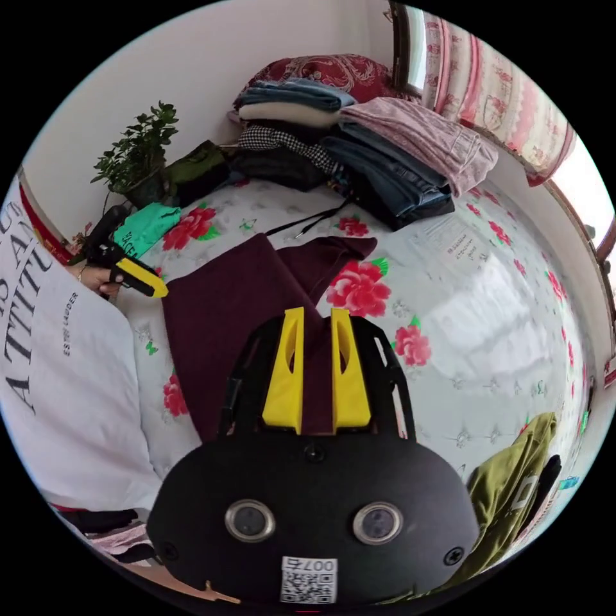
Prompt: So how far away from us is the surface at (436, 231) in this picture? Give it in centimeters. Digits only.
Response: 62.1

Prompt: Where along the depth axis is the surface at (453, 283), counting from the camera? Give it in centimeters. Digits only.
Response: 51.6

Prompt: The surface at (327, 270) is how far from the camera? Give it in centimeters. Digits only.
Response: 52.9

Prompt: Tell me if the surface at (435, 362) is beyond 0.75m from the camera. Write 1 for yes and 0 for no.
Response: 0

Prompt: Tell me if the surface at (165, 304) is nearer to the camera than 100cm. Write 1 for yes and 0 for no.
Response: 1

